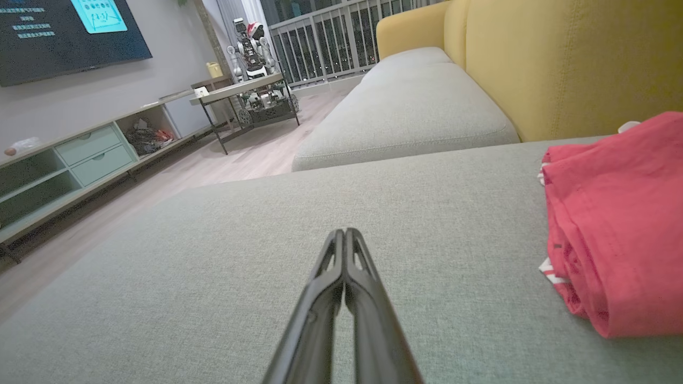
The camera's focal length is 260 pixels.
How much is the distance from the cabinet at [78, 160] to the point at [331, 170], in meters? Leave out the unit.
2.122
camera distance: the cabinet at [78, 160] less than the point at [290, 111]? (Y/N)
Y
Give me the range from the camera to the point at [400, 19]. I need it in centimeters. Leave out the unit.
251.3
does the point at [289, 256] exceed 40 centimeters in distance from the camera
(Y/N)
N
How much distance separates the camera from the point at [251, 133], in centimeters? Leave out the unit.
270.9
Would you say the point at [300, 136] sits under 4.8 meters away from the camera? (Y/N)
Y
